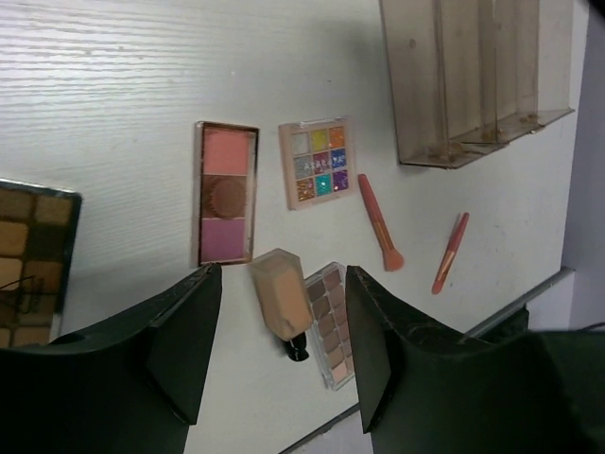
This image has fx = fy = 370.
If this picture were rotated 180 degrees, would the brown palette near (331,340) end up to the right or left of the pink palette near (228,147)?
[A] right
[B] left
[B]
Does a band rising from the image's bottom edge touch the brown palette near (331,340) before it touches the multicoloured palette near (318,156)?
[A] no
[B] yes
[B]
